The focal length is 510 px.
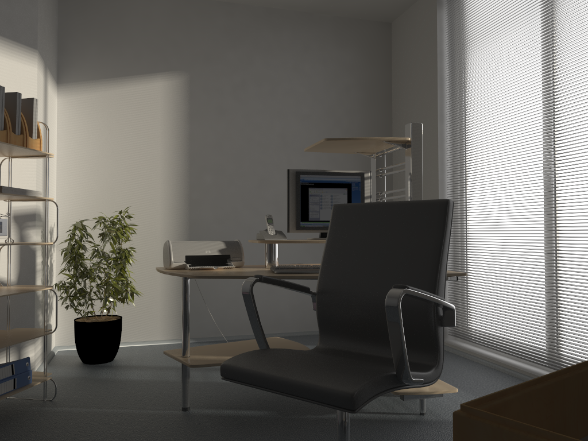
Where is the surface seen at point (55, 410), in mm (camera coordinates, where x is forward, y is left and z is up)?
(2684, 1255, -1000)

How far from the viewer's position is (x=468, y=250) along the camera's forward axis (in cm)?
409

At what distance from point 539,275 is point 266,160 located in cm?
244

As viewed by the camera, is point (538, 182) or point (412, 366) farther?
point (538, 182)

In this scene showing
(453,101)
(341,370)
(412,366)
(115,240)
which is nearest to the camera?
(341,370)

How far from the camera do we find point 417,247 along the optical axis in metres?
1.74

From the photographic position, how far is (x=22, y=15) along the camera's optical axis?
322 centimetres

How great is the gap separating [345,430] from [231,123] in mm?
3358

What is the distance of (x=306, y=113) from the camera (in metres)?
4.72

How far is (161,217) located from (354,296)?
2854 mm

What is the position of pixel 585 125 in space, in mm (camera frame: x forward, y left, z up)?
(3020, -1728, 564)

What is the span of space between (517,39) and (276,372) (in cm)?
302

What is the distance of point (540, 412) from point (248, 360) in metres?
1.33

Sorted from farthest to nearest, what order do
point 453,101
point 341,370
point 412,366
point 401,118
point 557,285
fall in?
point 401,118 → point 453,101 → point 557,285 → point 412,366 → point 341,370

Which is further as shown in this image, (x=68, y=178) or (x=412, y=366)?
(x=68, y=178)

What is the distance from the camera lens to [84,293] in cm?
360

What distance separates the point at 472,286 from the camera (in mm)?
3845

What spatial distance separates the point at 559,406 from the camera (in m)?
0.29

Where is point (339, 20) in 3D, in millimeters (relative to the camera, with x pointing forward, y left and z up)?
(4837, -428, 1901)

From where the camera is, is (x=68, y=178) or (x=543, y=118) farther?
(x=68, y=178)

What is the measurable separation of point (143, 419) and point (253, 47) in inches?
130

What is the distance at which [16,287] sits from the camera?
2.81m

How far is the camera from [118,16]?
4267 millimetres
